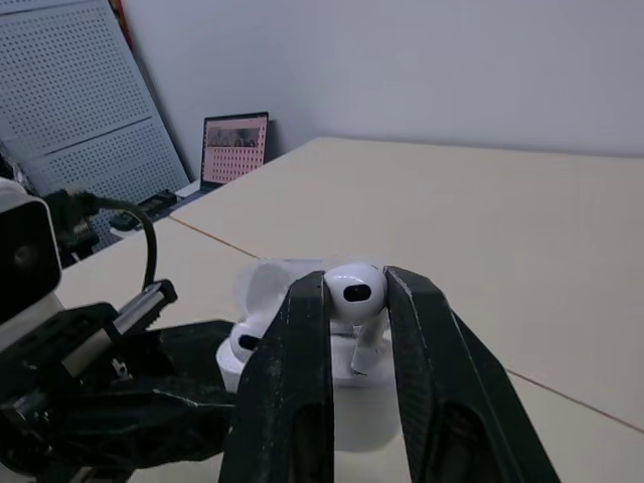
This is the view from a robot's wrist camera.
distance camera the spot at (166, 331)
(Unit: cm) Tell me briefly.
Around 14.4cm.
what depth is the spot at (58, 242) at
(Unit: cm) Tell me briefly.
I'd say 15.6cm.
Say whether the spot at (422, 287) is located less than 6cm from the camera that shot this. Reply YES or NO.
NO
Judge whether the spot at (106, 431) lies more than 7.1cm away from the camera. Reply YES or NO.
YES
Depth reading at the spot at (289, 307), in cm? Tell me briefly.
Somewhere near 7.8cm.
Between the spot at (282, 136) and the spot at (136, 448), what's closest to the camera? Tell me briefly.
The nearer one is the spot at (136, 448).
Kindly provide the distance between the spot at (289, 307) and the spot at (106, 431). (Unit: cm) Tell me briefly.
Just about 6.5cm.
